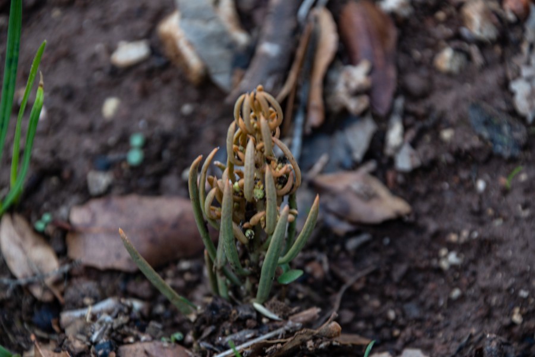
Hey, how wide's the dry plant debris located at column 142, row 230 in cm? Tell me briefly.
Just about 3.2cm.
Which object lies further away from the lens, the small stone located at column 130, row 53 or the green grass blade located at column 21, row 111? Tell me briefly.
The small stone, by depth.
How wide does the small stone located at column 130, row 53 measure in cm? Tell me briefly.
Probably around 1.1cm.
Straight-line distance, the small stone located at column 130, row 53 to the blurred rock located at column 181, row 49 in cm? Tell me briefly.
~2.7cm
